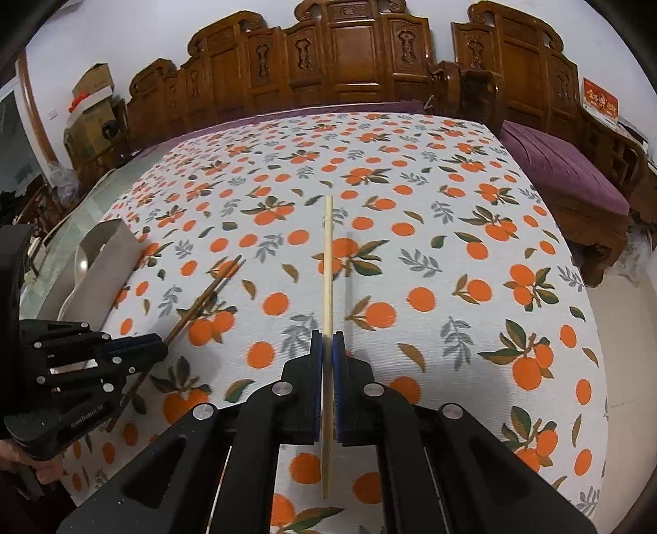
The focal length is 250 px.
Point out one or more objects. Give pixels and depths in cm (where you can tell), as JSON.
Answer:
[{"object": "wide table", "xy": [411, 197], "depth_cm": 25.3}, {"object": "pale bamboo chopstick", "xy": [327, 263], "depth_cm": 15.7}, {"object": "purple cushioned bench", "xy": [567, 173]}]

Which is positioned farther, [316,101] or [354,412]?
[316,101]

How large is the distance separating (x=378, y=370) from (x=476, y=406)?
0.07m

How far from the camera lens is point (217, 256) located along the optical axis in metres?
0.24

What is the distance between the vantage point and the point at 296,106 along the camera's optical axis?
102.4 cm

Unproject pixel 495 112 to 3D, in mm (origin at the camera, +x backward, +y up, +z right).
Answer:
(-428, 416, 423)

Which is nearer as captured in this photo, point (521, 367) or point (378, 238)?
point (521, 367)

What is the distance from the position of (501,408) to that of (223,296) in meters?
0.23

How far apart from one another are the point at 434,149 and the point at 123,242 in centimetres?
45.0

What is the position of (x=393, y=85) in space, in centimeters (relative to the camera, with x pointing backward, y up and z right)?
(-85.2, 84.5, 29.1)

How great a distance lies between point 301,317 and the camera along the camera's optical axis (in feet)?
0.59

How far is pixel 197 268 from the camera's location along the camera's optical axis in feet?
0.76

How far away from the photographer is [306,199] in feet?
0.91

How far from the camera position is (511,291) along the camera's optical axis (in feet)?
0.54

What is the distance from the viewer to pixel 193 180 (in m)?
0.38

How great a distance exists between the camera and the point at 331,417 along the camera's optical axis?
0.363ft

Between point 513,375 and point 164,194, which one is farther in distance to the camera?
point 164,194

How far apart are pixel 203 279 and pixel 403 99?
1122 millimetres
